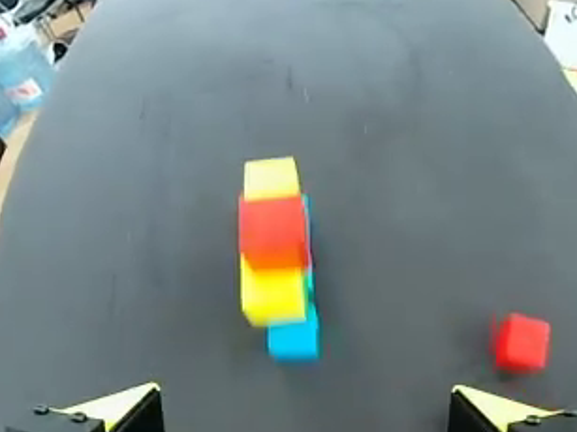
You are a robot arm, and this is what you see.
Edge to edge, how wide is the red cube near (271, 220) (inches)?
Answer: Around 1.2 in
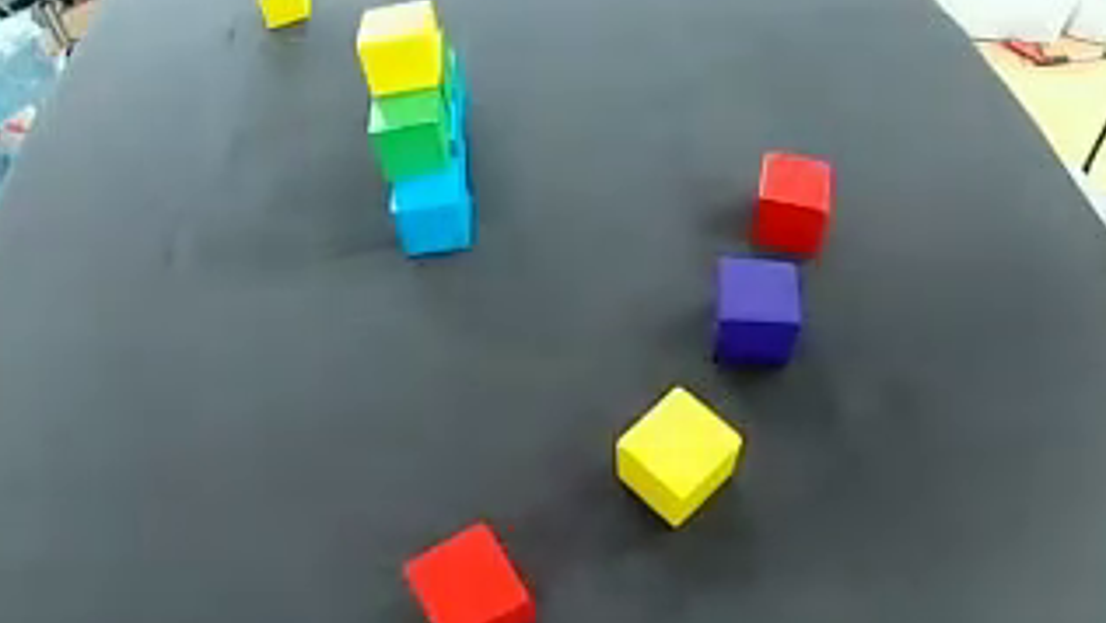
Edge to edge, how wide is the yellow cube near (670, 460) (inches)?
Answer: Around 1.4 in
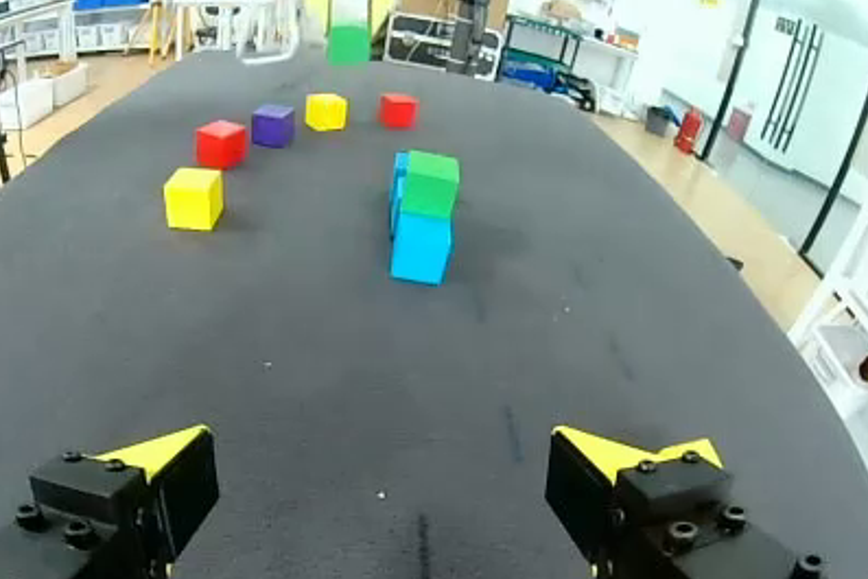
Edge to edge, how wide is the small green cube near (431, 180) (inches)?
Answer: Around 1.2 in
